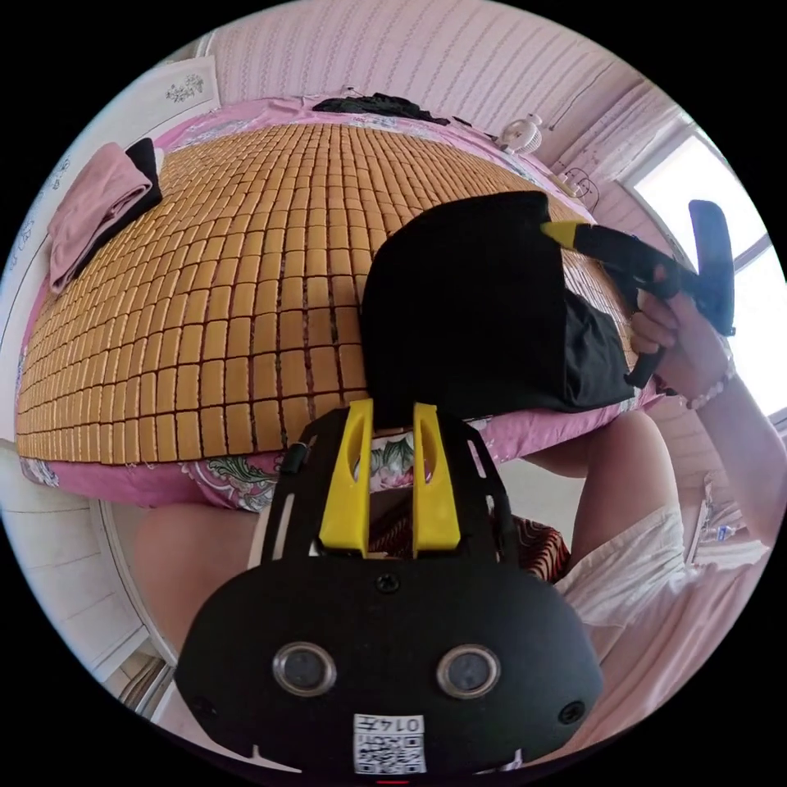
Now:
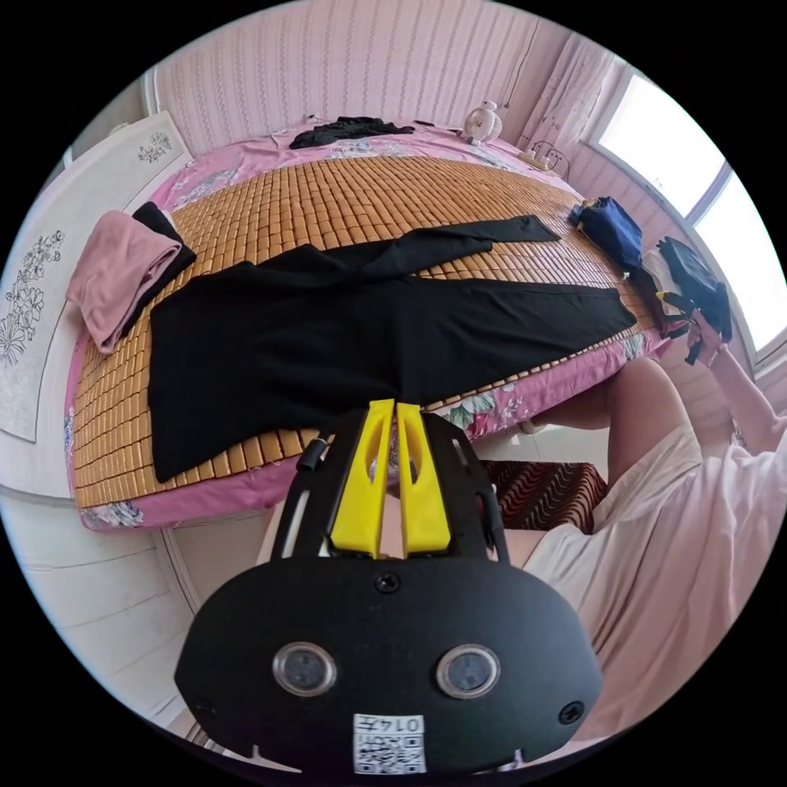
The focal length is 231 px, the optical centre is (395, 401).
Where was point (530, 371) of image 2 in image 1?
[512, 413]
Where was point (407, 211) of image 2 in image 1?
[407, 184]
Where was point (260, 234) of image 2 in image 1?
[231, 180]
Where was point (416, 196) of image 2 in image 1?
[423, 173]
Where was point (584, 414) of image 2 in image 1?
[558, 460]
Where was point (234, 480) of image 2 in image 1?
[117, 471]
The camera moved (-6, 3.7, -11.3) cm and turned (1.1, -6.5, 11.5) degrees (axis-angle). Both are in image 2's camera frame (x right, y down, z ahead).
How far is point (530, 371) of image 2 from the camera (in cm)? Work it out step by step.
Match in image 1: (512, 413)
Lens distortion: too large to triangulate
Depth by eye ≈ 39.7 cm
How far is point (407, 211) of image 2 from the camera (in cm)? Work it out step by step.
Match in image 1: (407, 184)
Lens distortion: too large to triangulate
Depth by eye ≈ 51.2 cm
